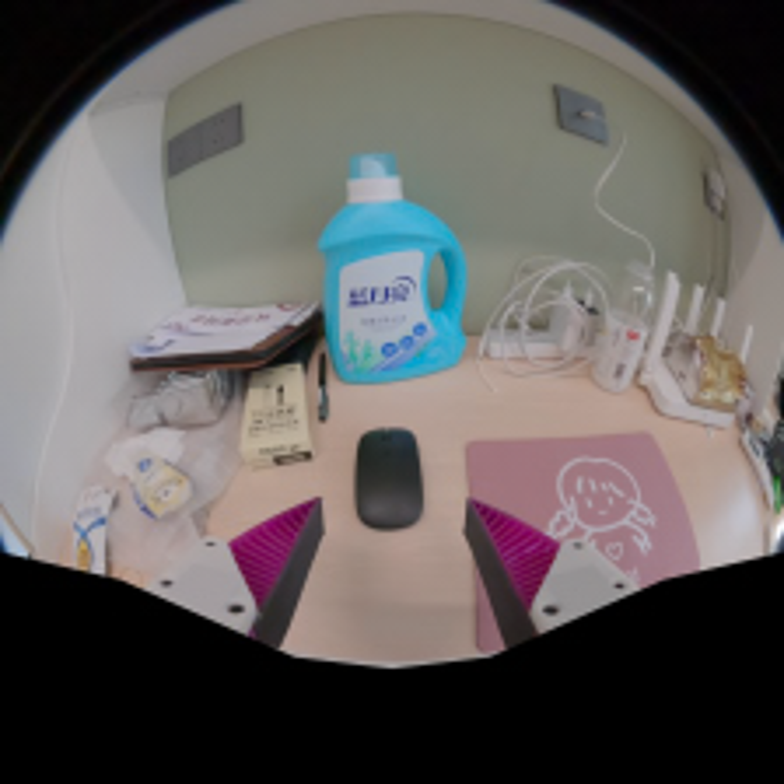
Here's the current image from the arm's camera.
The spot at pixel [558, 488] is 0 inches above the table.
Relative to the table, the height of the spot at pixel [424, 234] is 7 inches.
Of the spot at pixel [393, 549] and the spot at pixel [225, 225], the spot at pixel [393, 549] is lower.
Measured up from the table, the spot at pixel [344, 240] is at 7 inches.
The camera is 9 inches above the table.
